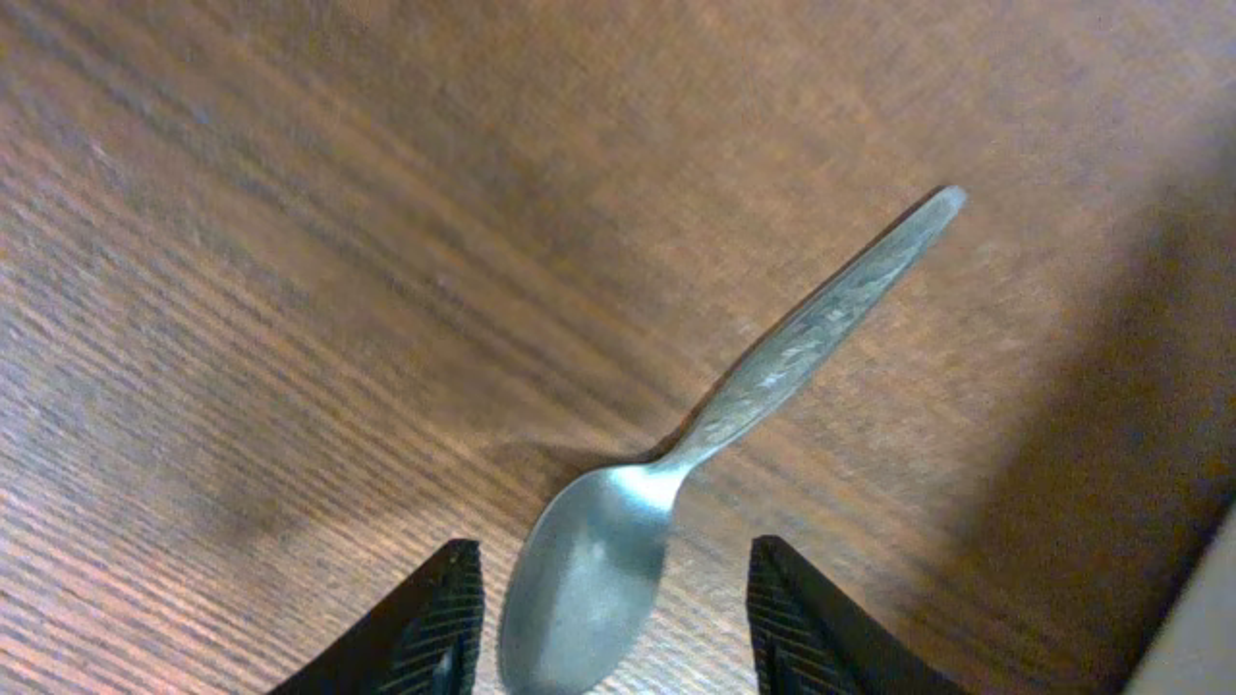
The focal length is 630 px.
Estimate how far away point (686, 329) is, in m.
0.124
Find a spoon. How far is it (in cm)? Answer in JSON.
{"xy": [582, 591], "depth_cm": 11.7}
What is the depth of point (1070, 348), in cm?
14.9
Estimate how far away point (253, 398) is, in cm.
10.4
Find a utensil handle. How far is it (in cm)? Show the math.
Location: (786, 356)
Edges: (794, 314), (832, 352)
Size in the image = √((832 - 794)² + (352 - 314)²) = 54 px
True size ≈ 1.2 cm
Depth = focal length · true size / size in the image = 630 · 1.2 / 54 = 14.0 cm
